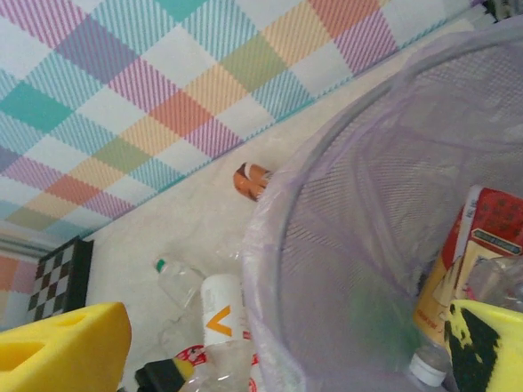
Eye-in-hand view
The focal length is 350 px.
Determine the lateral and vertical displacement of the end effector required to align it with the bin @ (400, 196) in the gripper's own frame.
10.2 centimeters right; 6.8 centimeters down
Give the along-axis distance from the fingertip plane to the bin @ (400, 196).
20.1 centimeters
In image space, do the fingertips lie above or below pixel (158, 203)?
below
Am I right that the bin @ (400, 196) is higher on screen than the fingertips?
yes
